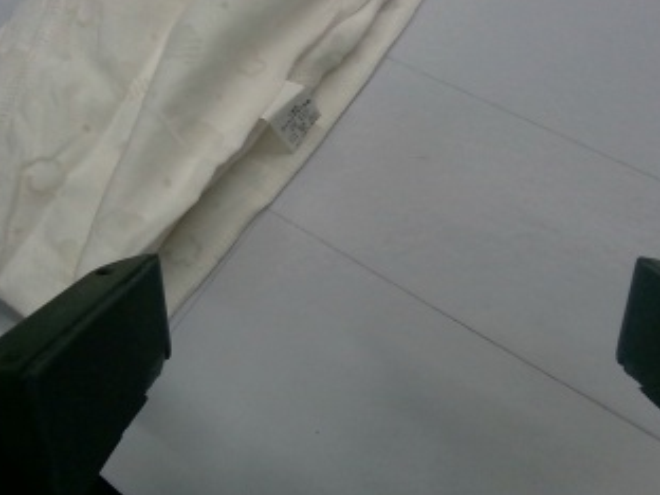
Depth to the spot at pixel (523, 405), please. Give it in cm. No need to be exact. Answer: 15
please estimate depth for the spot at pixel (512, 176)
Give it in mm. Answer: 182
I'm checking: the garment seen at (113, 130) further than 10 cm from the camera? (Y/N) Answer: Y
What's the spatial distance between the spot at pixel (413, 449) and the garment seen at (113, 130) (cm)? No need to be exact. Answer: 15
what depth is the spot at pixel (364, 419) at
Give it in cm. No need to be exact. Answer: 15
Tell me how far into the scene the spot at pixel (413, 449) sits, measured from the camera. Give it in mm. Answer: 148
